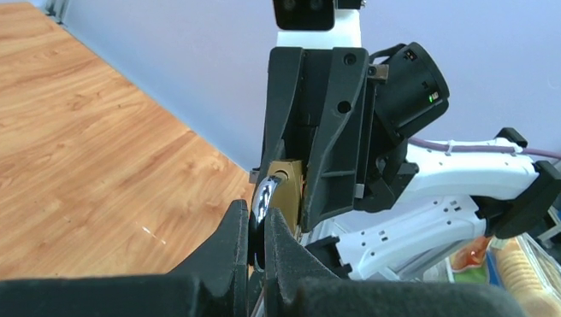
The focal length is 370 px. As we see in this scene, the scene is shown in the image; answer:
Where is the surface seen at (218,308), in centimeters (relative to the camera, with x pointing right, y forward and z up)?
(-0.7, 4.3, -1.8)

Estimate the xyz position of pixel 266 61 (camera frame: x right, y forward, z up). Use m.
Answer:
(-0.031, 0.774, 0.203)

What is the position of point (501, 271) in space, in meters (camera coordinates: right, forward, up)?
(0.454, 0.776, -0.233)

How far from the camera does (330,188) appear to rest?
22.2cm

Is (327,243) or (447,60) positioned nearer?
(327,243)

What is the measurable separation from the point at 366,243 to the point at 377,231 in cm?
2.4

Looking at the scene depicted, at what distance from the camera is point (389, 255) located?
0.51 m

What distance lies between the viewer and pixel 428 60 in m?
0.30

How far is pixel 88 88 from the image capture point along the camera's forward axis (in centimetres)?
68.8

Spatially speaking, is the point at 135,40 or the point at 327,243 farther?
the point at 135,40

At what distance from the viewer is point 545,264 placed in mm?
803

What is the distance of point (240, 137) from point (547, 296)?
2.220 feet

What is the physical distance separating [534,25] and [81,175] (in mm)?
767

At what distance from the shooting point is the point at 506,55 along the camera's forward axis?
0.66 meters

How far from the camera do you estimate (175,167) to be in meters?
0.68

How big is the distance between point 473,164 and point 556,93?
0.39 m

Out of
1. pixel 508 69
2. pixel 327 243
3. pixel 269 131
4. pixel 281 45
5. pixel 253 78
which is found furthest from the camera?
pixel 253 78

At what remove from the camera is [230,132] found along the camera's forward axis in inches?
34.15

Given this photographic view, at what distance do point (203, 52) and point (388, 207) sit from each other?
0.59 meters

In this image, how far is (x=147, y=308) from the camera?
0.03 metres

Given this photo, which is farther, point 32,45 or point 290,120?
point 32,45

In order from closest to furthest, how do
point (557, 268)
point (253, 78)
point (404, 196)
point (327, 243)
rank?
point (404, 196) < point (327, 243) < point (253, 78) < point (557, 268)

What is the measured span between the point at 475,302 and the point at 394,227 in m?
0.52
